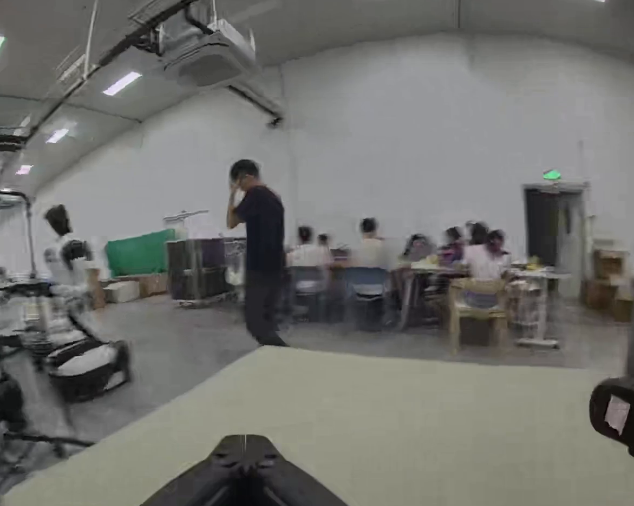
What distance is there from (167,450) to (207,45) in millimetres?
3609

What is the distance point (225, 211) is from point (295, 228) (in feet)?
6.146

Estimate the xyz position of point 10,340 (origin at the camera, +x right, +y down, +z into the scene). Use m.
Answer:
(-3.735, 0.934, 2.354)

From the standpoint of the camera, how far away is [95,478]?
0.494m

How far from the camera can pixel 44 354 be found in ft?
6.183

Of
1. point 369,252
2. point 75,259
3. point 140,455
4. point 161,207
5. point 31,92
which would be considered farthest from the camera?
point 161,207

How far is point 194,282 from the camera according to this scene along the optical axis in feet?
16.651

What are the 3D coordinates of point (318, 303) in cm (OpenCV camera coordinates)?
(2.7, 64.5, 394.0)

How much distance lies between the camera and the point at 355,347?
301.6 cm

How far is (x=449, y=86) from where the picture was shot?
5519 mm

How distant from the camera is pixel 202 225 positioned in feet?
24.411

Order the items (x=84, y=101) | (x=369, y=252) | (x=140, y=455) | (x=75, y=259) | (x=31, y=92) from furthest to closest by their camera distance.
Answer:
(x=84, y=101), (x=31, y=92), (x=369, y=252), (x=75, y=259), (x=140, y=455)

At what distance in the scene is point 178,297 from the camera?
5201 mm

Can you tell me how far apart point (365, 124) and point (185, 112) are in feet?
15.711

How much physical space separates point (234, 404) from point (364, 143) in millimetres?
5981

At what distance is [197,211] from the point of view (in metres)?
7.462

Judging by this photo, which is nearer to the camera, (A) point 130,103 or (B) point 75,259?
(B) point 75,259

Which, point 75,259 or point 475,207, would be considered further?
point 475,207

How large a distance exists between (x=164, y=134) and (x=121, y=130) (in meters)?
1.643

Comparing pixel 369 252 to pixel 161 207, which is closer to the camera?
pixel 369 252

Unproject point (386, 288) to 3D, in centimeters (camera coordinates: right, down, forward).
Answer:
(74.5, 36.4, 325.5)

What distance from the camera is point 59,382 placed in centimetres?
154.0

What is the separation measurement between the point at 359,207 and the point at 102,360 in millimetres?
5327
